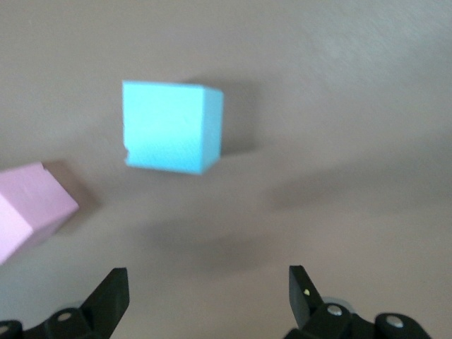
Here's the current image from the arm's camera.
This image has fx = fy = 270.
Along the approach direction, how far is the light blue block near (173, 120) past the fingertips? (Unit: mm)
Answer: 19 millimetres
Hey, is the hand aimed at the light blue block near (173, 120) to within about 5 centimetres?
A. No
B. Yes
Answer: A.
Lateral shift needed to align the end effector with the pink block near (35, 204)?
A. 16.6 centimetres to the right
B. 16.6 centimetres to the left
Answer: B.
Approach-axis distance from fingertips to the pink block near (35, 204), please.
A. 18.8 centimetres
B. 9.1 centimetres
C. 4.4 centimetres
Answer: B.
